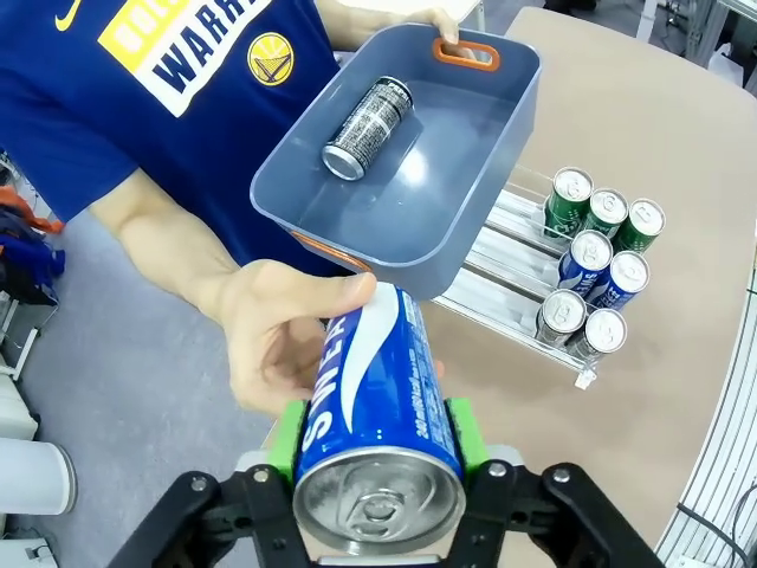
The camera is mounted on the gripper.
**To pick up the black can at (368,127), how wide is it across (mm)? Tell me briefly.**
Close to 48 millimeters.

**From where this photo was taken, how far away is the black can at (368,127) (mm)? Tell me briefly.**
Looks like 422 millimeters.

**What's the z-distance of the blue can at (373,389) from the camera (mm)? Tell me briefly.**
About 126 millimeters.

